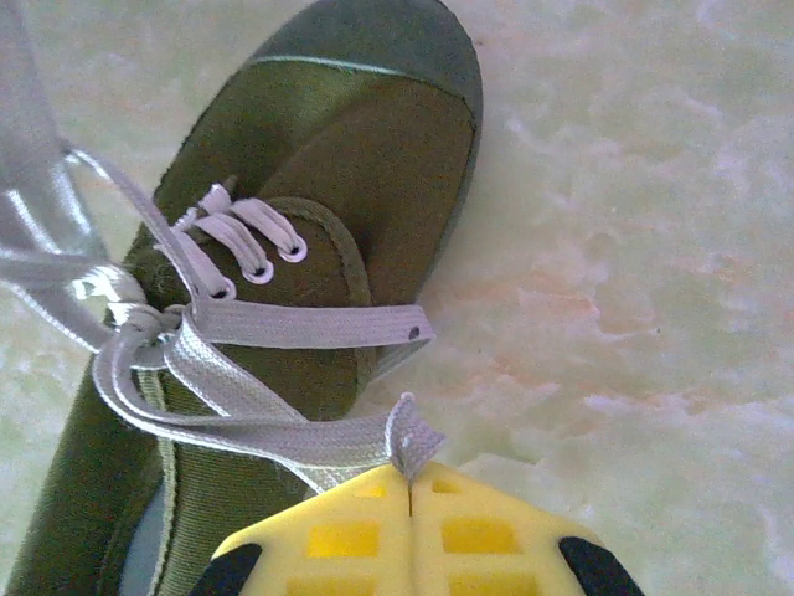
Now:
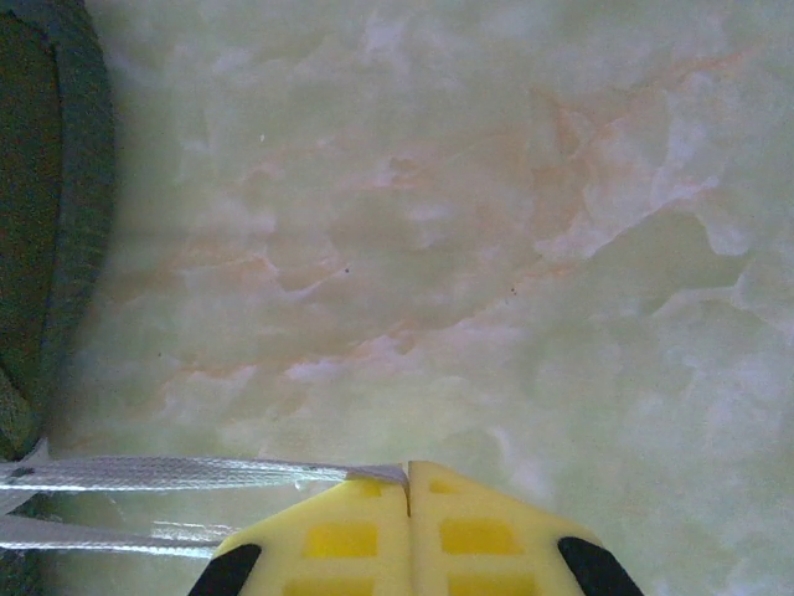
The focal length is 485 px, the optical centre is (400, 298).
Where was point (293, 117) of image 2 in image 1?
[643, 201]
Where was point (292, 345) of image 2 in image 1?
[595, 378]
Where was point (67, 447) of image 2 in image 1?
[375, 402]
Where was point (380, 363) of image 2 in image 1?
[669, 416]
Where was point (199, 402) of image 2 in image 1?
[500, 401]
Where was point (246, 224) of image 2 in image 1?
[583, 269]
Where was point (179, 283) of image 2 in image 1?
[514, 299]
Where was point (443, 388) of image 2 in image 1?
[722, 456]
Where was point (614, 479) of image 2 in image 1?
out of view
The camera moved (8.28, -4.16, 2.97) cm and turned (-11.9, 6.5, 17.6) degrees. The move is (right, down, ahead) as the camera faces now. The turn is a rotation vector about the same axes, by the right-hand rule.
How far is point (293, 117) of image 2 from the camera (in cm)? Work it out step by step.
Match in image 1: (643, 201)
Lens distortion: small
Without the rotation = (643, 201) rotated by (11.9, -6.5, -17.6) degrees = (538, 34)
Shift in x = 538 − 293 = 245 px
Pixels from centre = 538 − 400 = 138 px
Depth = (focal length × move right − pixels from centre × move ahead) / shift = (485 × 8.28 − 138 × 2.97) / 245 = (4015.8 − 409.86) / 245 = 3605.94 / 245 = 14.7 cm
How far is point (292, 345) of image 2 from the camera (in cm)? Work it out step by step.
Match in image 1: (595, 378)
Lens distortion: small
Without the rotation = (595, 378) rotated by (11.9, -6.5, -17.6) degrees = (533, 225)
Shift in x = 533 − 292 = 241 px
Pixels from centre = 533 − 400 = 133 px
Depth = (focal length × move right − pixels from centre × move ahead) / shift = (485 × 8.28 − 133 × 2.97) / 241 = (4015.8 − 395.01) / 241 = 3620.79 / 241 = 15.0 cm
